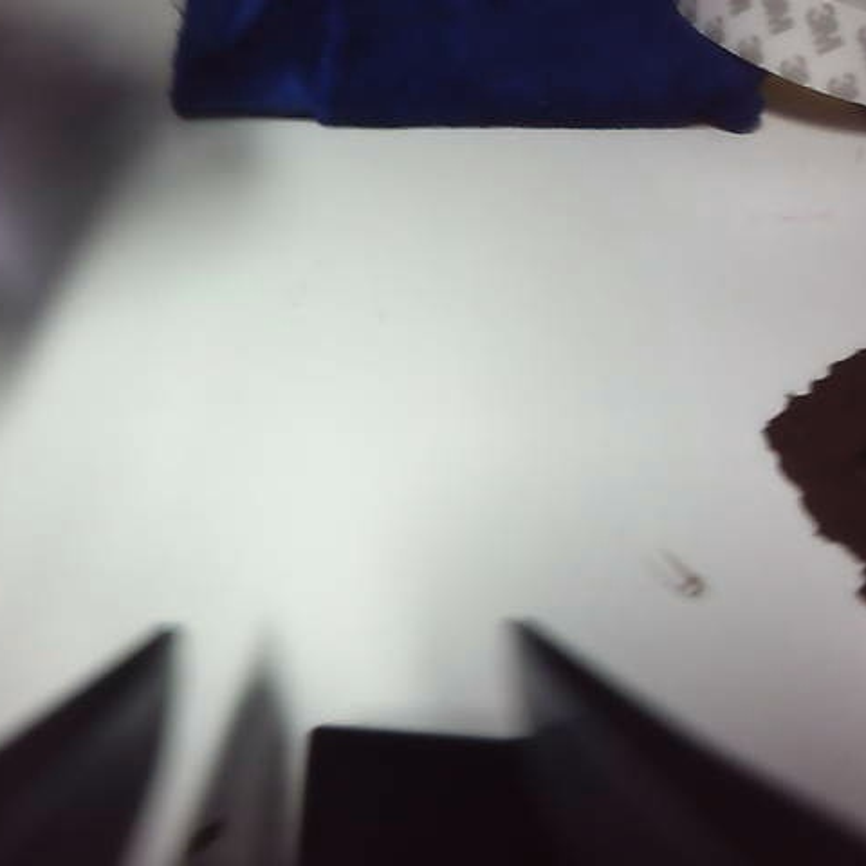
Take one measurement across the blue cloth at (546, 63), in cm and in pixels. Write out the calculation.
Real size ≈ 20.4 cm
Edge pixels: (176, 58), (751, 66)
Size in the image = √((751 - 176)² + (66 - 58)²) = 575 px
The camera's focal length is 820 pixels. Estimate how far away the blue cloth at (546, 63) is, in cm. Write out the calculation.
Depth = focal length · real size / size in the image = 820 · 20.4 / 575 = 29.1 cm
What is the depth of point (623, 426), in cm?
19.0
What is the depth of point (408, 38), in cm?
29.5
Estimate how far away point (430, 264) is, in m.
0.23
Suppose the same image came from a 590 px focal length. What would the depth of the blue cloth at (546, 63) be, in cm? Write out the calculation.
Depth = focal length · real size / size in the image = 590 · 20.4 / 575 = 20.9 cm
